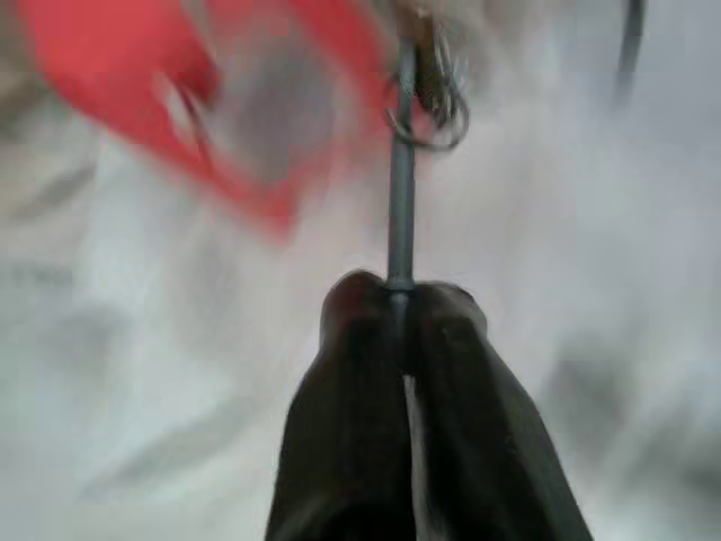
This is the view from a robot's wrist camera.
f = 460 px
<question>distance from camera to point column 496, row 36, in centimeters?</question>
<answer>81.8 cm, roughly.</answer>
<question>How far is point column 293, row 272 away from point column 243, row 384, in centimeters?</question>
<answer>22.1 cm or so.</answer>
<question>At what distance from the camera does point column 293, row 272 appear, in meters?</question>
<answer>That's 0.817 m.</answer>
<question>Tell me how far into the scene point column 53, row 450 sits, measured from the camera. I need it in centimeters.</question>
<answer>About 90.5 cm from the camera.</answer>
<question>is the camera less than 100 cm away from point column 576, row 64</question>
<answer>yes</answer>
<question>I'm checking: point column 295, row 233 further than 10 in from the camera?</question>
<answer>yes</answer>
